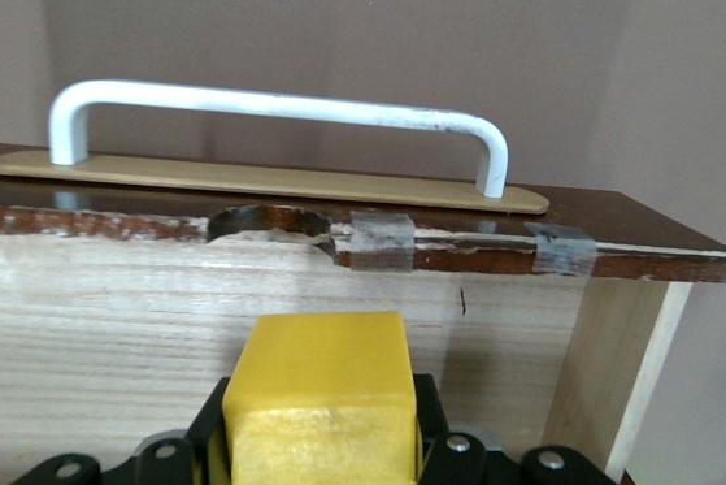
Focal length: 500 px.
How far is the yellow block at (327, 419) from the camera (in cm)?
12.4
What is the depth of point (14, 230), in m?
0.143
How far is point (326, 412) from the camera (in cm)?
12.3
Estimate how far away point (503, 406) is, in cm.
26.5
